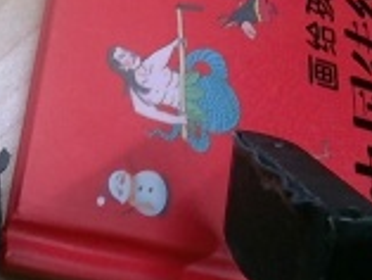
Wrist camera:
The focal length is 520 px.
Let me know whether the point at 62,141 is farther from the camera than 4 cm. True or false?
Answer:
true
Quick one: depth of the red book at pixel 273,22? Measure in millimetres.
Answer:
147
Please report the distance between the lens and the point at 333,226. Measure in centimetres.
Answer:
7.0
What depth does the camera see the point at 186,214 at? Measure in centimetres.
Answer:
11.2
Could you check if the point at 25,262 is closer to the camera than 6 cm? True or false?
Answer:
false
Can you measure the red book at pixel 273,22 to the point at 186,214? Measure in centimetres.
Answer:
6.2
